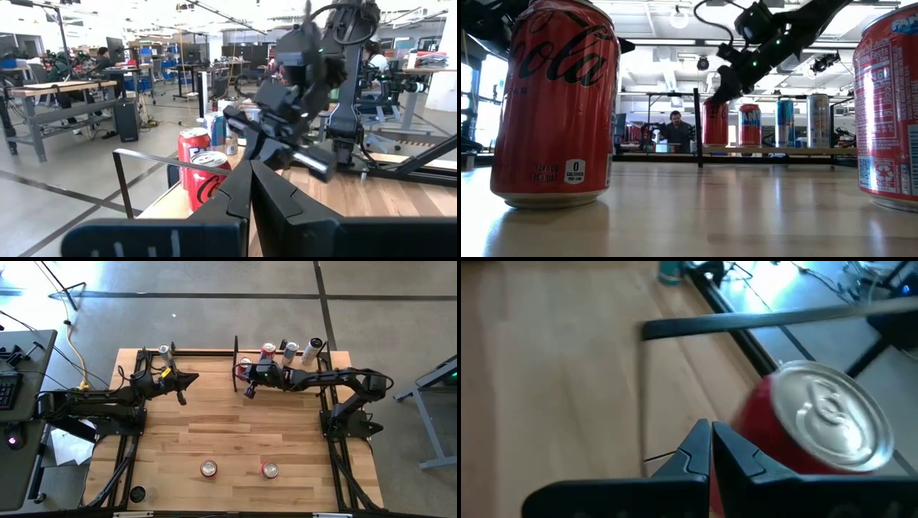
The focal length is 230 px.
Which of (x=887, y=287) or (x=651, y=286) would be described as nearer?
(x=651, y=286)

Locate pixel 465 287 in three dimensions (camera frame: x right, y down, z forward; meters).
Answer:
(-0.321, -0.144, 0.324)

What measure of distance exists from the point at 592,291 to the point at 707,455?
39.7cm

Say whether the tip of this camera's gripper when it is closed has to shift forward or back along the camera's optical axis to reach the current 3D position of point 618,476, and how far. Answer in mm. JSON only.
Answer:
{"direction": "forward", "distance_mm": 116}

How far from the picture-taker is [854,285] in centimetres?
272.1

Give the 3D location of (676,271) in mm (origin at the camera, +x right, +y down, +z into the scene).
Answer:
(-30, -214, 415)

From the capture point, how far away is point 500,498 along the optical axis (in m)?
0.195

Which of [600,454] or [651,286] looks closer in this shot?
[600,454]

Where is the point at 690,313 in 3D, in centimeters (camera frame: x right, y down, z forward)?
(-0.6, -13.2, 39.7)

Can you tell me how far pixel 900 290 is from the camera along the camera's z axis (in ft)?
6.897

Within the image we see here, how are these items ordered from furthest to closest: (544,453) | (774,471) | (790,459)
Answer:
(544,453)
(790,459)
(774,471)

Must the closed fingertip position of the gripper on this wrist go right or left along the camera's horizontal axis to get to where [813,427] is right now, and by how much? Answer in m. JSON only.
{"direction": "right", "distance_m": 0.048}

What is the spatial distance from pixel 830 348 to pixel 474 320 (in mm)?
2187

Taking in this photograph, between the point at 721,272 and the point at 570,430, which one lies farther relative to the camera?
the point at 721,272

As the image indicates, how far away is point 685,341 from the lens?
0.356 metres

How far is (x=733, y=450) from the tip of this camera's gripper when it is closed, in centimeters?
3.6

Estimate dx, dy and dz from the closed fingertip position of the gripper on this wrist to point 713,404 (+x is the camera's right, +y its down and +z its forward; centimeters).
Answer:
(1.4, 0.0, 18.8)

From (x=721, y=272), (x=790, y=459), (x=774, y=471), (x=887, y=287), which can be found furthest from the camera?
(x=887, y=287)

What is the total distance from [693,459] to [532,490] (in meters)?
0.210

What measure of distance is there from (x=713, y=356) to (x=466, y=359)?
30.1cm

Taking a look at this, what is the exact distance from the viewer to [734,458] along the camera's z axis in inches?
2.69

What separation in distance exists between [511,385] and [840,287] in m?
3.304

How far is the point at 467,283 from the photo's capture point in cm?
32.9

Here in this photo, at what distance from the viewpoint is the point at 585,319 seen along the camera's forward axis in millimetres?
337

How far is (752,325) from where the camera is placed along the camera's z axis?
108mm

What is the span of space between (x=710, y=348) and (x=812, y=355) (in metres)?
1.719

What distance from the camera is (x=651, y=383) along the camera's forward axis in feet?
0.971
